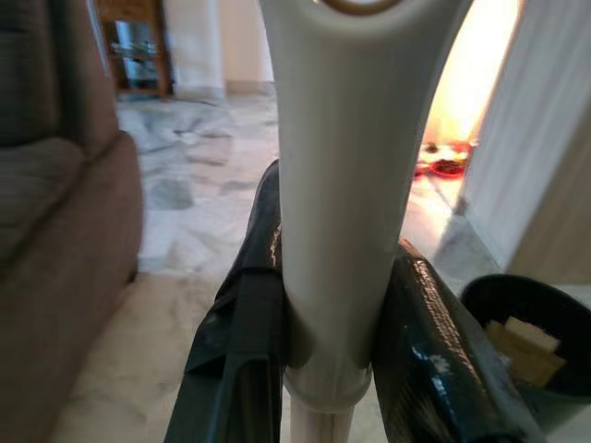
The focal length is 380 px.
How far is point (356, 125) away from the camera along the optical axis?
60 millimetres

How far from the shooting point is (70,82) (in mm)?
802

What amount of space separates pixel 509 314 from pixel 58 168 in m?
1.026

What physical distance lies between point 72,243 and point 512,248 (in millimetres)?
1150

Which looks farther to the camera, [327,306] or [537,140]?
[537,140]

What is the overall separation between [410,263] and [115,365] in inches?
38.77

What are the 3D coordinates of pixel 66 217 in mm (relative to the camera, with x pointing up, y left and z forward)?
(2, 484, 787)

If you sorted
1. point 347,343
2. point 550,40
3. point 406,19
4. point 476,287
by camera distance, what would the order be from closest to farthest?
point 406,19
point 347,343
point 476,287
point 550,40

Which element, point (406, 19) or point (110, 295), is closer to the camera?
point (406, 19)

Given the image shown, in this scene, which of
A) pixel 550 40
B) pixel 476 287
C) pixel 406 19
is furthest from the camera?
pixel 550 40

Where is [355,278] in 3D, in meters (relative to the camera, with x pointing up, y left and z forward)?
(-0.010, -0.010, 0.064)

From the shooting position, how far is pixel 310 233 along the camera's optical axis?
2.38 inches

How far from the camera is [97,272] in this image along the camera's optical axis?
0.823m

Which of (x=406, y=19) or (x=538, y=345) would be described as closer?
(x=406, y=19)

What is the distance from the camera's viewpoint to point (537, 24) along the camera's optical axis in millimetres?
1013

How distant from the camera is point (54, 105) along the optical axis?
798 millimetres

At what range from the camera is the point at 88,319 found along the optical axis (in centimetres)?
79.9

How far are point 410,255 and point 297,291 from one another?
26 millimetres

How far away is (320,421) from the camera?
0.314 ft

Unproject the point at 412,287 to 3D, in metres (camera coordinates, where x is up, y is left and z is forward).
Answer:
(-0.012, -0.021, 0.067)

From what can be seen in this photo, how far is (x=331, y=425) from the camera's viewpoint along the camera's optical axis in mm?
102

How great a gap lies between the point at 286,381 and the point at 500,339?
89.5 cm

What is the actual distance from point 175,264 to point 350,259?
3.955ft
